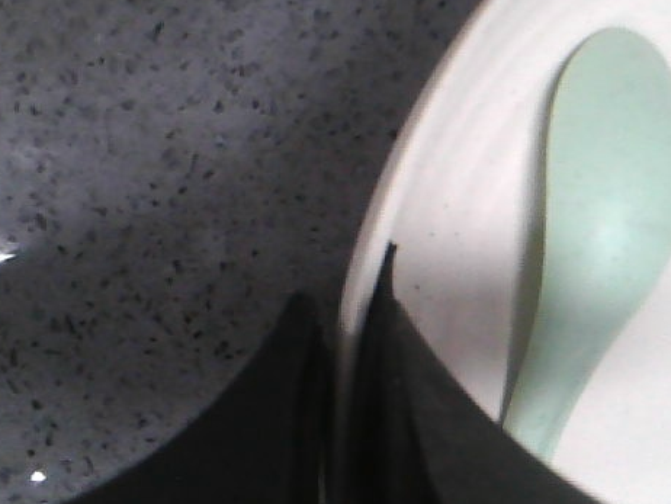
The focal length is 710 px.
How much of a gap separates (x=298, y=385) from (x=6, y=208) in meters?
0.084

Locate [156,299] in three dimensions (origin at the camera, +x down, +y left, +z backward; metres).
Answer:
(0.010, 0.038, -0.155)

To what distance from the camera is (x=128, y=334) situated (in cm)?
15.5

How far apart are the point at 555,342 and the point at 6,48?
5.44 inches

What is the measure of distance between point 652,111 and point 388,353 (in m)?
0.106

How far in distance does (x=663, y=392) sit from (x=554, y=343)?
37 millimetres

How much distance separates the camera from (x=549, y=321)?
17.3cm

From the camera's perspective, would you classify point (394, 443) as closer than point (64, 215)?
Yes

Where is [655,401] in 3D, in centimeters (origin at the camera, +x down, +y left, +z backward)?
(3.8, -8.3, -18.8)

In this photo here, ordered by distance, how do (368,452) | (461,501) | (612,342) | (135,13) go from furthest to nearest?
1. (612,342)
2. (135,13)
3. (368,452)
4. (461,501)

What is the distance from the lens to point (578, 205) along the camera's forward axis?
0.547ft

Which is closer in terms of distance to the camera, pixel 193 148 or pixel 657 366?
pixel 193 148

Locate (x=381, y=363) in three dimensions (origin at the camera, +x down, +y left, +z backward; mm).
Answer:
(15, -6, -99)

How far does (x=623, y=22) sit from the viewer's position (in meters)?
0.156

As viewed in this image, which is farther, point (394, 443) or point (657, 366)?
point (657, 366)

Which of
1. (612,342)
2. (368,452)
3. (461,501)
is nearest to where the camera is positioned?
(461,501)

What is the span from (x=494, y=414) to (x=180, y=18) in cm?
11.5

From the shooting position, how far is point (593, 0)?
15.0 centimetres

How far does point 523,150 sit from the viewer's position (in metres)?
0.159

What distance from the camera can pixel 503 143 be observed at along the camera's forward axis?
156mm

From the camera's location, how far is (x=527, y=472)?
2.89 inches

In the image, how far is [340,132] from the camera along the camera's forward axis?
15.9 centimetres
